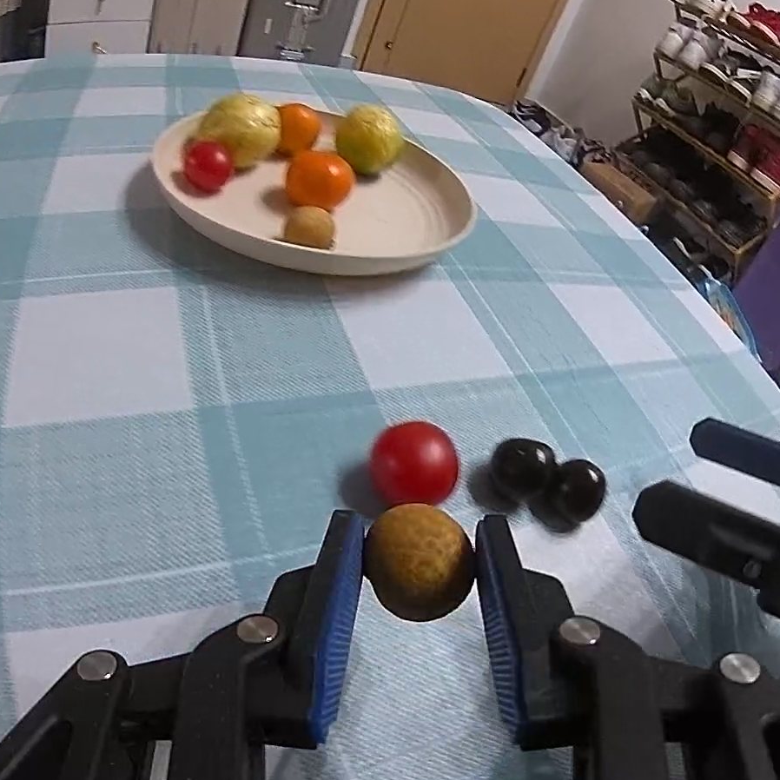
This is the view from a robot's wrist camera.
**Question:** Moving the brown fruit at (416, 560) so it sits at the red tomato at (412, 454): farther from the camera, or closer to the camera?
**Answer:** farther

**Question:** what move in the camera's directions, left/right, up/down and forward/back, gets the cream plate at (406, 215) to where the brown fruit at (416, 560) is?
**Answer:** 9 mm right, 165 mm down, 270 mm back

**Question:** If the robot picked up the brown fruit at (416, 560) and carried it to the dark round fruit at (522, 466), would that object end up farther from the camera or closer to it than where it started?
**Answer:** farther

